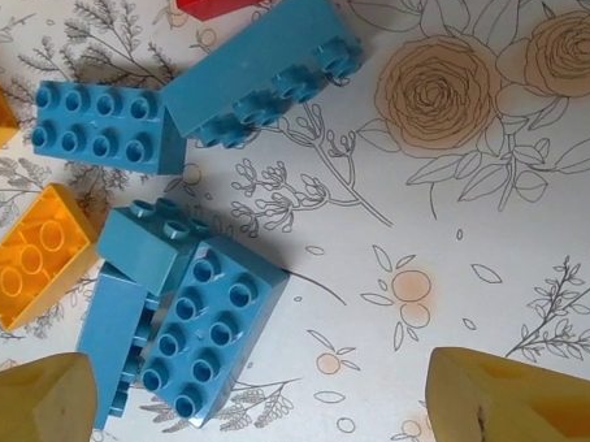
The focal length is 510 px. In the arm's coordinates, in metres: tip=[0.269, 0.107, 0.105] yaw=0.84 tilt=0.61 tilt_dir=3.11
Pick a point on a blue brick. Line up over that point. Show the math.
Blue brick: at (229, 291)
Spot straight below the gripper: (367, 283)
Gap right in the image ≈ -0.042 m
Gap up in the image ≈ -0.001 m
Image right, in the arm's axes = (cos(yaw), sin(yaw)) = (cos(0.84), sin(0.84)) = (0.667, 0.745)
Image up, in the arm's axes = (-sin(yaw), cos(yaw)) = (-0.745, 0.667)
Move = gap right × image right + gap up × image up = -0.042 × (0.667, 0.745) + (-0.001) × (-0.745, 0.667) = (-0.027, -0.032) m
New position = tip + move = (0.269, 0.107) + (-0.027, -0.032) = (0.242, 0.075) m
Length of the move = √((-0.027)² + (-0.032)²) = 0.042 m
Lined up before moving (within 0.02 m)? 0.042 ≥ 0.02, so no
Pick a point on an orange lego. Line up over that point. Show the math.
Orange lego: at (47, 251)
Spot straight below the gripper: (367, 283)
Gap right in the image ≈ -0.128 m
Gap up in the image ≈ 0.009 m
Image right, in the arm's axes = (cos(yaw), sin(yaw)) = (cos(0.84), sin(0.84)) = (0.667, 0.745)
Image up, in the arm's axes = (-sin(yaw), cos(yaw)) = (-0.745, 0.667)
Move = gap right × image right + gap up × image up = -0.128 × (0.667, 0.745) + 0.009 × (-0.745, 0.667) = (-0.092, -0.089) m
New position = tip + move = (0.269, 0.107) + (-0.092, -0.089) = (0.177, 0.018) m
Length of the move = √((-0.092)² + (-0.089)²) = 0.128 m
Lined up before moving (within 0.02 m)? 0.128 ≥ 0.02, so no
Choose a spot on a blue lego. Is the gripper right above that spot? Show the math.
Blue lego: at (281, 60)
Spot straight below the gripper: (367, 283)
Gap right in the image ≈ -0.018 m
Gap up in the image ≈ 0.074 m
Image right, in the arm's axes = (cos(yaw), sin(yaw)) = (cos(0.84), sin(0.84)) = (0.667, 0.745)
Image up, in the arm's axes = (-sin(yaw), cos(yaw)) = (-0.745, 0.667)
Move = gap right × image right + gap up × image up = -0.018 × (0.667, 0.745) + 0.074 × (-0.745, 0.667) = (-0.067, 0.036) m
New position = tip + move = (0.269, 0.107) + (-0.067, 0.036) = (0.202, 0.143) m
Length of the move = √((-0.067)² + 0.036²) = 0.076 m
Lined up (within 0.02 m)? 0.076 ≥ 0.02, so no
